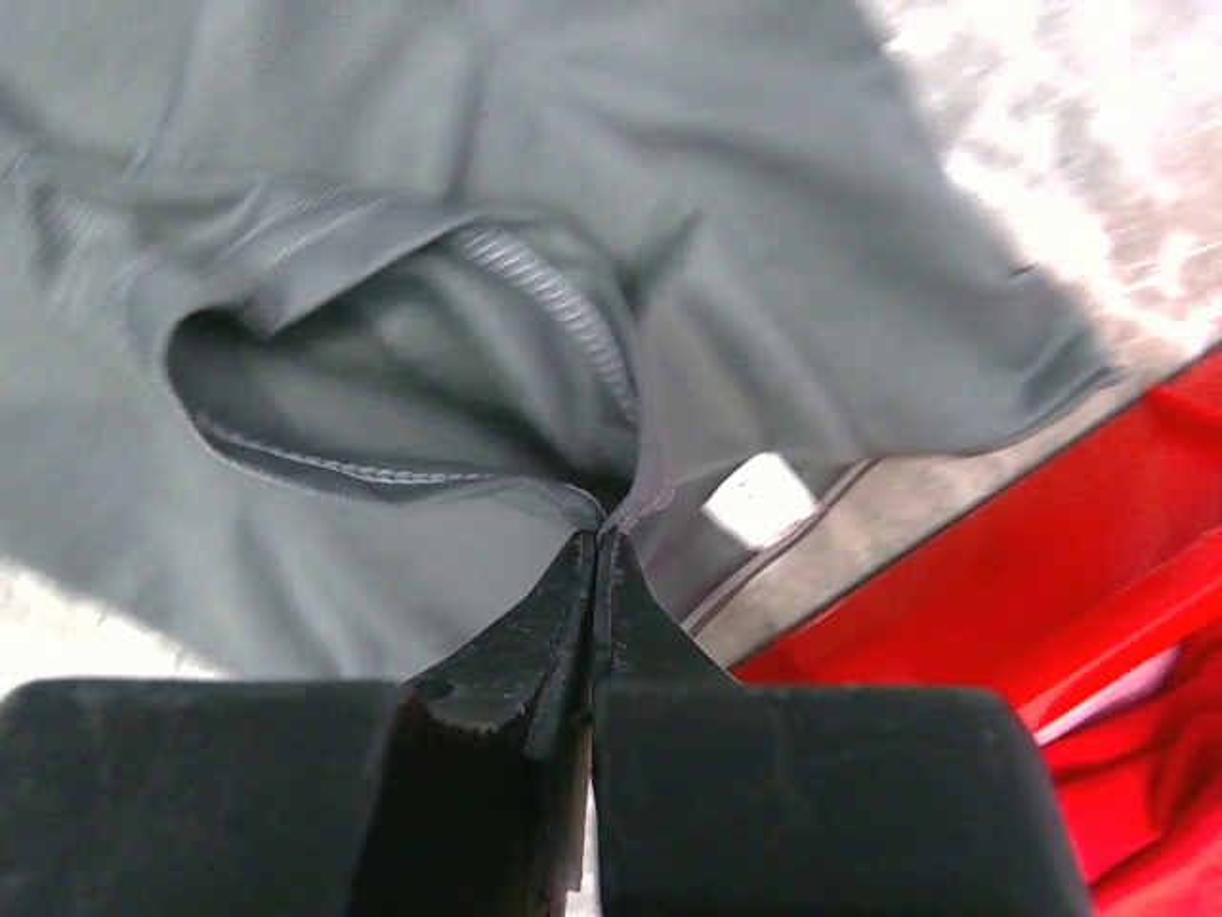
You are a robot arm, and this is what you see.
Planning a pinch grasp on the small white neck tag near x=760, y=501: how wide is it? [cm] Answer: ~2.7 centimeters.
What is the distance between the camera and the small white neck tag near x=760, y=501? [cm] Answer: ~22.6 centimeters.
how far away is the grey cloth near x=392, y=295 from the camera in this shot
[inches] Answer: ~6.5 inches.
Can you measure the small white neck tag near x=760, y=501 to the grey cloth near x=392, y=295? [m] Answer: ~0.121 meters.
